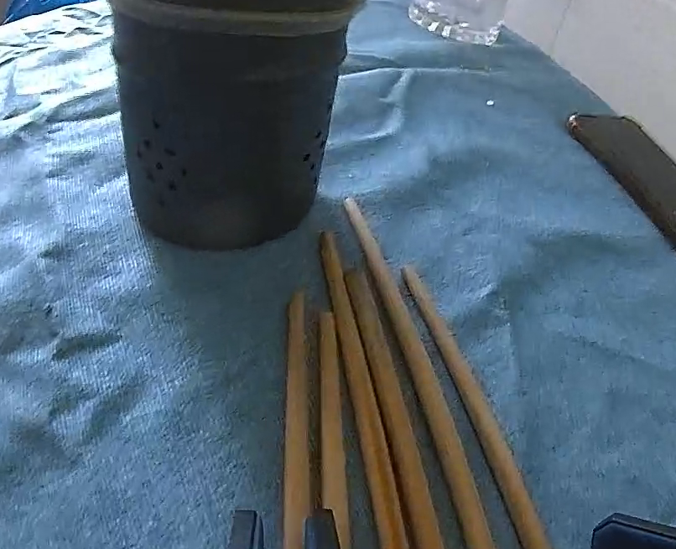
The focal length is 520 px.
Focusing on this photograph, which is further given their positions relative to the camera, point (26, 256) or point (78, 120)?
point (78, 120)

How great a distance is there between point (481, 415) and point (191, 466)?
90 millimetres

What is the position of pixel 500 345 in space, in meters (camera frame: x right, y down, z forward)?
(0.059, 0.024, 0.180)

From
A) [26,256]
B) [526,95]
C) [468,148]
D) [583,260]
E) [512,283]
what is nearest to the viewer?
[26,256]

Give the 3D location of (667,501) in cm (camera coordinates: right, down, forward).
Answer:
(12.5, 7.4, 14.8)

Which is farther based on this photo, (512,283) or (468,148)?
(468,148)

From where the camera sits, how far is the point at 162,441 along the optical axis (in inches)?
5.32

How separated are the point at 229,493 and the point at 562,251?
0.589ft

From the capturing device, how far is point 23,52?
299mm

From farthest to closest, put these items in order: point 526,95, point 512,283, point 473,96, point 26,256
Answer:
point 526,95, point 473,96, point 512,283, point 26,256

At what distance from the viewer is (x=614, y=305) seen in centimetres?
21.0

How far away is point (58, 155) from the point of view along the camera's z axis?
216 millimetres

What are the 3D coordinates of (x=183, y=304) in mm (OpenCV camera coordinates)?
(-52, 9, 169)

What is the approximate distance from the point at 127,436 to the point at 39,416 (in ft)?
0.097

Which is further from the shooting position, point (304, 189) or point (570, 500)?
point (304, 189)

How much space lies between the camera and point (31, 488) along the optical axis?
0.117 meters

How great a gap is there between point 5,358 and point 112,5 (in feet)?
0.381

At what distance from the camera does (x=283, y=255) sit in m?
0.191

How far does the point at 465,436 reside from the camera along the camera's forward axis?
6.02 inches

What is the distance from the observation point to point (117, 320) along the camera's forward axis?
160mm

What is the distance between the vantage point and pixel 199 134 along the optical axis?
150mm

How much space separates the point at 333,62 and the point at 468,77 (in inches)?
8.46
